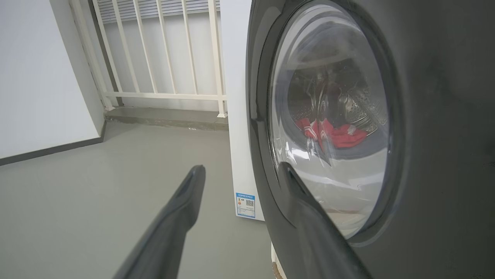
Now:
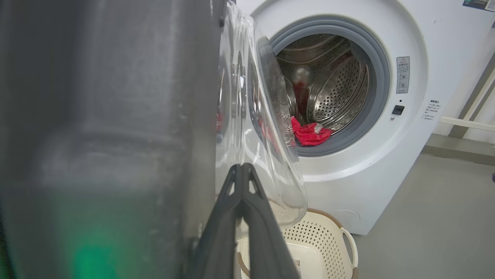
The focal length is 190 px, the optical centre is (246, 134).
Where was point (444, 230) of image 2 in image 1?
out of view
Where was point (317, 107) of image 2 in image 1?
[348, 109]
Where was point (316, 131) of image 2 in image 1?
[349, 133]
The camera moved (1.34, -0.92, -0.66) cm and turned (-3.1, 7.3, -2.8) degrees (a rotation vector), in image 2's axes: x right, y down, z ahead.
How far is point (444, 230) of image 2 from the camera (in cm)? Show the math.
Same point in image 1: out of view, so can't triangulate
Depth by eye ≈ 67.5 cm
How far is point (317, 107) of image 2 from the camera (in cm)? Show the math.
Same point in image 1: (348, 109)
Lens distortion: small
Corrected for the turn = (348, 109) rotated by (3.1, -7.3, 2.8) degrees = (321, 104)
Parallax in x = 321 - 317 = 4 px, too small to triangulate
Depth by eye ≈ 78.9 cm
